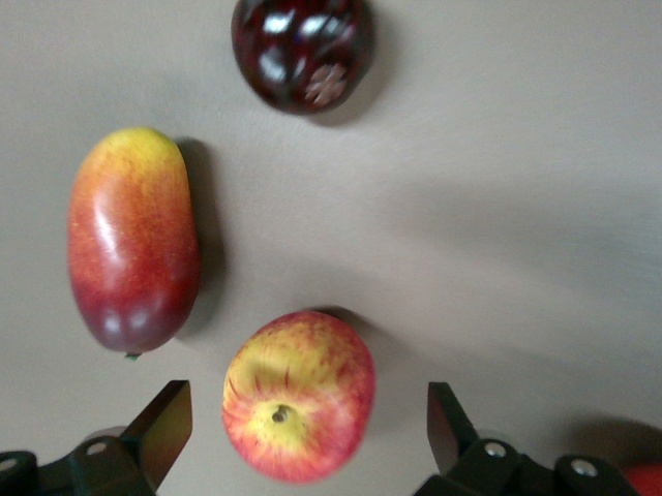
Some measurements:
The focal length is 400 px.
> To move the apple at pixel (297, 395) onto the spot of the mango at pixel (133, 239) by the shortest path, which way does it go in the image, left or right?
left
> To switch this shot from landscape to portrait, suppose you rotate it a quarter turn to the left, counterclockwise. Would the dark round fruit at pixel (301, 53) then sit above or below the mango at pixel (133, 239)?
above
